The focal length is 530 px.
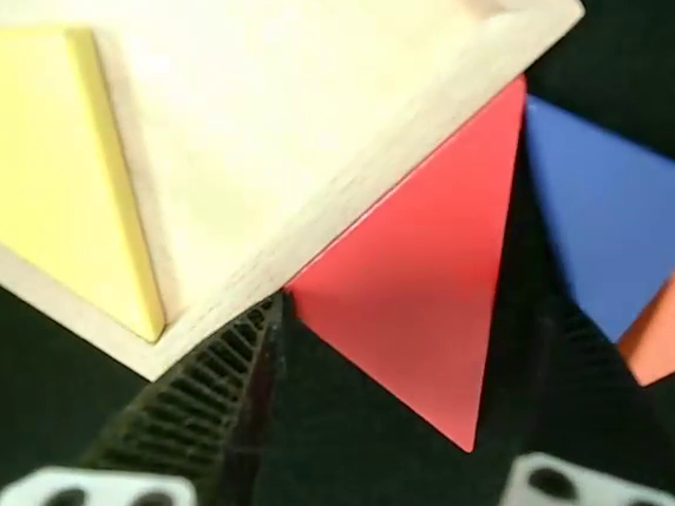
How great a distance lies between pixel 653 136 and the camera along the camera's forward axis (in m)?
0.111

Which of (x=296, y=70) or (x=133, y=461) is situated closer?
(x=133, y=461)

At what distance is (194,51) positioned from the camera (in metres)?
0.104

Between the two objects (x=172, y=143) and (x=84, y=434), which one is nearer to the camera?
(x=172, y=143)

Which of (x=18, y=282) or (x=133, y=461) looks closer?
(x=133, y=461)

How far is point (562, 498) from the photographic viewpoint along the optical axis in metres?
0.073

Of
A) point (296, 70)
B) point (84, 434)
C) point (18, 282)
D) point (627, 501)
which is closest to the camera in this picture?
point (627, 501)

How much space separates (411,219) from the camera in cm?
11.7

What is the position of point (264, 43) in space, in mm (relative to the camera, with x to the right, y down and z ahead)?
(-14, -41, 103)

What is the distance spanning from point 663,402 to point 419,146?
4.00 inches

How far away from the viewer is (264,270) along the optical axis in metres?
0.128

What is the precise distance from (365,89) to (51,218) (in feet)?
0.245

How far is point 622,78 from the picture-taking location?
0.105 metres

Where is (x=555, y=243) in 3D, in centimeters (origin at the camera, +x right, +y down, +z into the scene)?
(4.8, -0.2, 11.9)

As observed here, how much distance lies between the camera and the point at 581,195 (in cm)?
11.0

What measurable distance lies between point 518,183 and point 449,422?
66mm

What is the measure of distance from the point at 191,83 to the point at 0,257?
6.3 centimetres

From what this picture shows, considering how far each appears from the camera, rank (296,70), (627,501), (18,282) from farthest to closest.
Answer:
(18,282), (296,70), (627,501)

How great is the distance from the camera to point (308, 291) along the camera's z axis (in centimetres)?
12.8

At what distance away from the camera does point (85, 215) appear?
0.118m

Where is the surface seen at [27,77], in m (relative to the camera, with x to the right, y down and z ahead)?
(-0.061, -0.034, 0.103)

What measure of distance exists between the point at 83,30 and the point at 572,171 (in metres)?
0.100

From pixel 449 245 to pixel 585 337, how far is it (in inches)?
1.29
